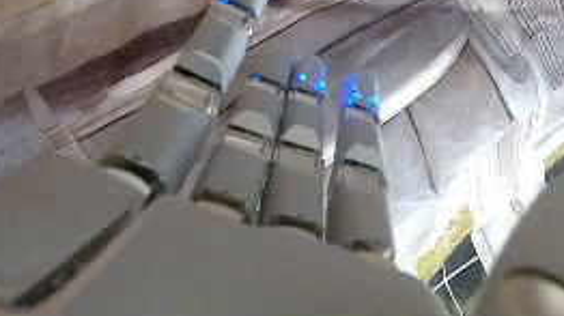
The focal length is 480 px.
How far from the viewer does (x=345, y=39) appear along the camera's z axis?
25.63 inches

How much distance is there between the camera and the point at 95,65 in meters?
0.568

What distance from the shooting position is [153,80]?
0.578 m

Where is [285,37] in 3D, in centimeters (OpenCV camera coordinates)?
(0.7, -14.8, 62.2)

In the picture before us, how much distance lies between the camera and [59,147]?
1.862 ft

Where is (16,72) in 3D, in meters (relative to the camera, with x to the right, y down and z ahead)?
(-0.285, -0.090, 0.556)

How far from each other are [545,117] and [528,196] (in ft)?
0.480

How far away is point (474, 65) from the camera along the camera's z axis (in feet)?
2.364

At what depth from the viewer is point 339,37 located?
64.7 cm

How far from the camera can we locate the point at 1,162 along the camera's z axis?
57.8cm

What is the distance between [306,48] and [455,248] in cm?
43.1

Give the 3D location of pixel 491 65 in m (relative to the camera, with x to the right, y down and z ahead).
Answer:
(0.343, -0.139, 0.732)

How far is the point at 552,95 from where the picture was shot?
0.805 metres

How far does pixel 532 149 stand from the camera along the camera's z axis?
82.9cm
